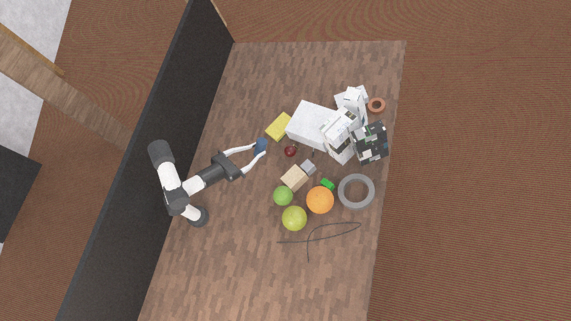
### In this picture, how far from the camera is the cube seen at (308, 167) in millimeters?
1180

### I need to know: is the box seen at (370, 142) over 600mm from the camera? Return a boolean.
True

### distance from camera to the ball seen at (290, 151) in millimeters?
1221

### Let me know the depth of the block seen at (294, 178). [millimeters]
1172

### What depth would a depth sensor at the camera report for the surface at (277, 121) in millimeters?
1299

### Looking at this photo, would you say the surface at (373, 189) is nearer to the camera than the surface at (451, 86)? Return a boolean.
True

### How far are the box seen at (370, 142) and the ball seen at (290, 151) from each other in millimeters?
281

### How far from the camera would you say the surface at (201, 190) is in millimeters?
1302

